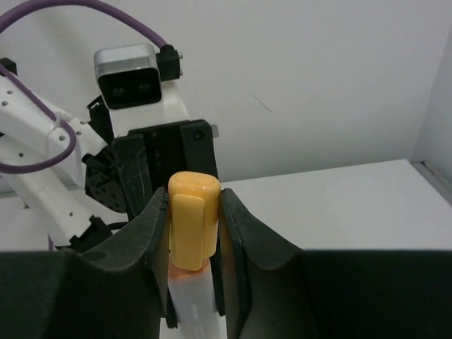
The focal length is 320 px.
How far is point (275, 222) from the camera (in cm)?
69.8
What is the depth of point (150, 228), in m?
0.10
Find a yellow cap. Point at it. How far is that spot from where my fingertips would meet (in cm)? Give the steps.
Where the fingertips would meet: at (196, 197), depth ≈ 14.9 cm
Yellow cap: at (193, 191), depth ≈ 13.1 cm
Forward = object depth − fingertip depth = 13.1 − 14.9 = -1.8 cm
Right of the fingertips ≈ -0.1 cm
Down from the fingertips ≈ -0.5 cm
Straight-line distance = √(forward² + right² + down²) = √((-1.8)² + (-0.1)² + (-0.5)²) = 1.9 cm
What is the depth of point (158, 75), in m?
0.22
